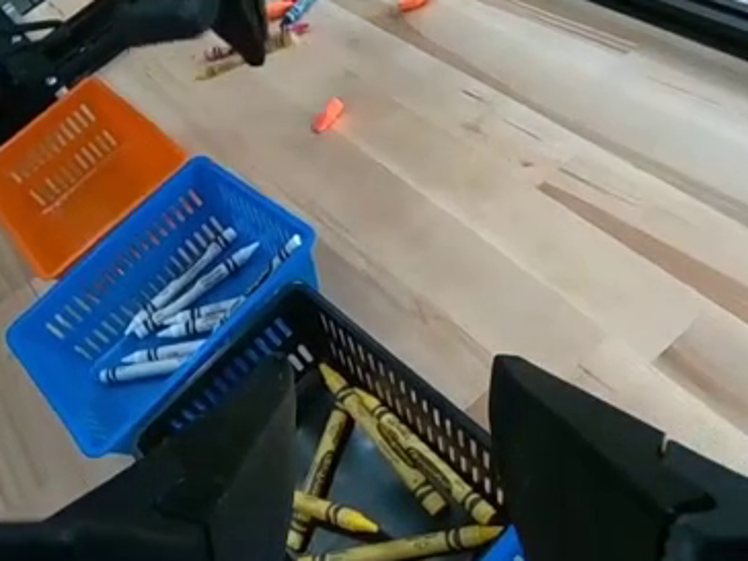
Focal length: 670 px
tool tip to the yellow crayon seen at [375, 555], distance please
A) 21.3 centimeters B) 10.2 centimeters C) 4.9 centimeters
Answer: A)
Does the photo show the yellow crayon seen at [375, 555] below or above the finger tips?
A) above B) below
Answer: B)
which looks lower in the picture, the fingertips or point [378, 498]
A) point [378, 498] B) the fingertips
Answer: A)
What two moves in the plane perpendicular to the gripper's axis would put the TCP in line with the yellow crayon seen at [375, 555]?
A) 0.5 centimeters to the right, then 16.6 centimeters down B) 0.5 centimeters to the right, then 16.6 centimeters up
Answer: A)
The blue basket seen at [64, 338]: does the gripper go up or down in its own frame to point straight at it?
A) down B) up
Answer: A)
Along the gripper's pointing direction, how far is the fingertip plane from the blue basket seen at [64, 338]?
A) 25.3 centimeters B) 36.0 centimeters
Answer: A)
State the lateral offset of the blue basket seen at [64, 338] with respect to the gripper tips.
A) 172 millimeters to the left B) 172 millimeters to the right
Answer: A)
